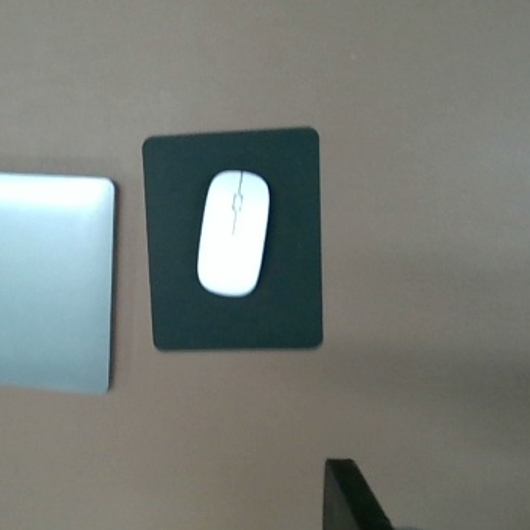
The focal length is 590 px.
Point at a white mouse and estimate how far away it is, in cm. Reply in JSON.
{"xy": [238, 194], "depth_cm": 53.0}
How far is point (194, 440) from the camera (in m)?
0.585
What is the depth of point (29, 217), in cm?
56.2
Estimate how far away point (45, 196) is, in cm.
55.8
